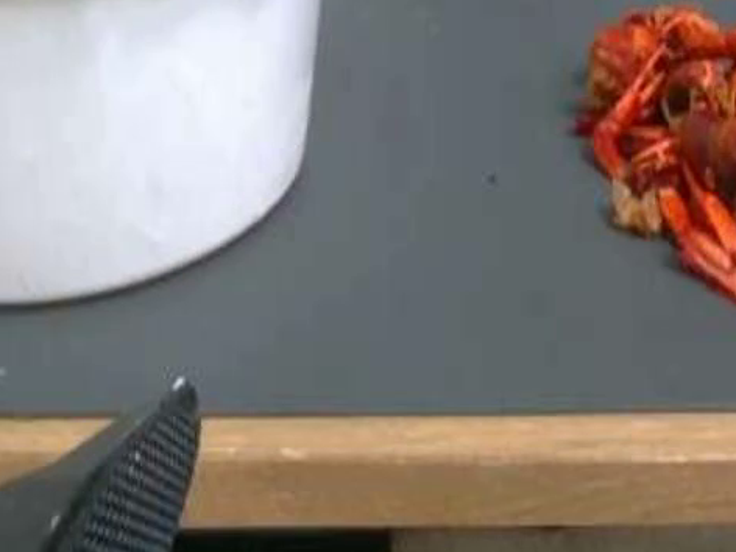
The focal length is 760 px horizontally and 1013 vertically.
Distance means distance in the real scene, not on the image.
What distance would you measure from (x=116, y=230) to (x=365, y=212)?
9.8cm

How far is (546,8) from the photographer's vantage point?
50.5 cm

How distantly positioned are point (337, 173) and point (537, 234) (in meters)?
0.089

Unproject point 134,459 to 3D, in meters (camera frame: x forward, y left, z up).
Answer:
(0.100, 0.029, -0.018)

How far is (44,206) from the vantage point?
0.244m

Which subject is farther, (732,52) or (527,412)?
(732,52)

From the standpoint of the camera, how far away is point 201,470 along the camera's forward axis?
22.1 cm

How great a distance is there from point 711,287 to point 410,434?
0.129 metres

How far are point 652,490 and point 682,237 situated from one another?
0.310ft

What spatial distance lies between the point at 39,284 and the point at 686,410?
0.210 meters

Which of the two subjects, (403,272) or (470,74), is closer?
(403,272)

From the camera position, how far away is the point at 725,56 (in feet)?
1.258

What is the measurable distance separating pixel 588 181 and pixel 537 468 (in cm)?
14.3

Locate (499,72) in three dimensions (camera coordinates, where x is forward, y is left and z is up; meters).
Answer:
(0.420, -0.074, 0.085)

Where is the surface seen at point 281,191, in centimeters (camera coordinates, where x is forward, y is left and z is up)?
(30.9, 3.3, 2.5)

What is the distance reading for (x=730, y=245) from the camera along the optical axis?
0.277 meters

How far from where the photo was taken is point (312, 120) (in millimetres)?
372

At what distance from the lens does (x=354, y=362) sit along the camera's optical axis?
24.5cm

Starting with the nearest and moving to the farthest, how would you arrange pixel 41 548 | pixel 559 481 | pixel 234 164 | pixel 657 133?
pixel 41 548 < pixel 559 481 < pixel 234 164 < pixel 657 133

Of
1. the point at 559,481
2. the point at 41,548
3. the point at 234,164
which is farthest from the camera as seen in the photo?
the point at 234,164

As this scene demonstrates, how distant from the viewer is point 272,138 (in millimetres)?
289

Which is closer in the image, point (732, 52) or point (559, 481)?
point (559, 481)

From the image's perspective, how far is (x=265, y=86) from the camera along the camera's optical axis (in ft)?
0.897
